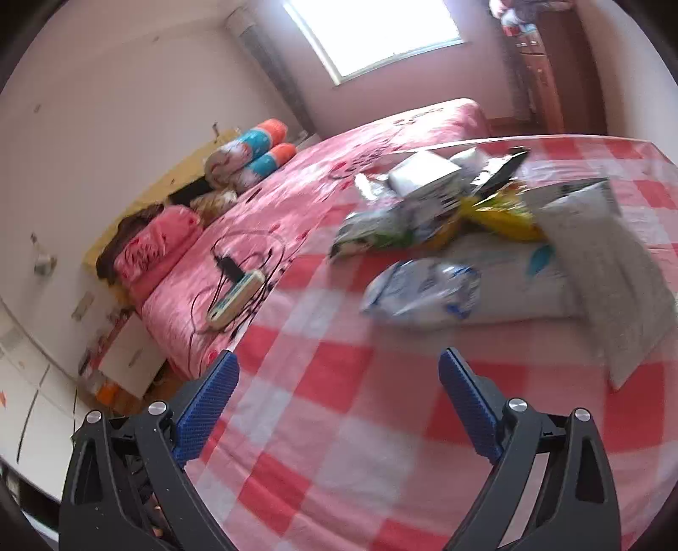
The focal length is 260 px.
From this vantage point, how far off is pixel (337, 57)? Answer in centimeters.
Estimated at 204.1 centimeters.

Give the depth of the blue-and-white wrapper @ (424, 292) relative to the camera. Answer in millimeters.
About 157 millimeters from the camera.

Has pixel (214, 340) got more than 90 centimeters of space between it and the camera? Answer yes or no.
No

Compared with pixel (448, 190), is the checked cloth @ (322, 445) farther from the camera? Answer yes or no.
No

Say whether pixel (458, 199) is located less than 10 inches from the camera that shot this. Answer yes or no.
Yes

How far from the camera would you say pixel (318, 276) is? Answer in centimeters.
Depth: 29.9 centimeters.

